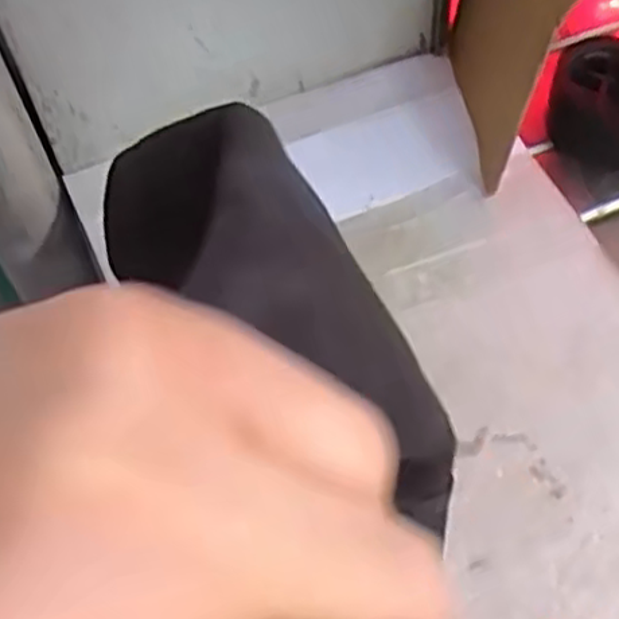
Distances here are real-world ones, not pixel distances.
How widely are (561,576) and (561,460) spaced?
0.174ft

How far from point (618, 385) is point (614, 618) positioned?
0.111m

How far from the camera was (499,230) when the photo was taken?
1.492 ft

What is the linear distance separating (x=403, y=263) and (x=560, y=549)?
16.5 centimetres

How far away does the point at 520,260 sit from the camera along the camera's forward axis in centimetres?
44.2

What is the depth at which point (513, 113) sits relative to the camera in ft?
1.387

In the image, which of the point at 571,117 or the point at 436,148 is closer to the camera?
the point at 436,148

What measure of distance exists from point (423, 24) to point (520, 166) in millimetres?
105

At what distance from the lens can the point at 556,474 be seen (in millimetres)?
377

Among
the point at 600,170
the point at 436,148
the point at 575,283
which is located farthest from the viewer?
the point at 600,170

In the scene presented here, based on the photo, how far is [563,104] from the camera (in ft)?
1.775

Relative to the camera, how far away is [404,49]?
1.691 ft

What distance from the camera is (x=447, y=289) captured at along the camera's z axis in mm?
433

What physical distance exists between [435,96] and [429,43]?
3.5cm

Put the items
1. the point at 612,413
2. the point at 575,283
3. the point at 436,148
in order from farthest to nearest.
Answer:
the point at 436,148 > the point at 575,283 > the point at 612,413

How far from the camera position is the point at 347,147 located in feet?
1.584

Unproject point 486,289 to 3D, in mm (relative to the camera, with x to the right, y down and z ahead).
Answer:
(92, -10, 434)

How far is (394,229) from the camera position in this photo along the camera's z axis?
455 millimetres

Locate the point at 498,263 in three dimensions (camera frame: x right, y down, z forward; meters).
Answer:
(0.100, -0.024, 0.443)

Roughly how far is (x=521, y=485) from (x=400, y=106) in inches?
9.43

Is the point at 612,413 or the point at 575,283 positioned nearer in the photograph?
the point at 612,413

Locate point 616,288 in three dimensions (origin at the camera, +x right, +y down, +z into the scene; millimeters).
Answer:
(159, -11, 430)
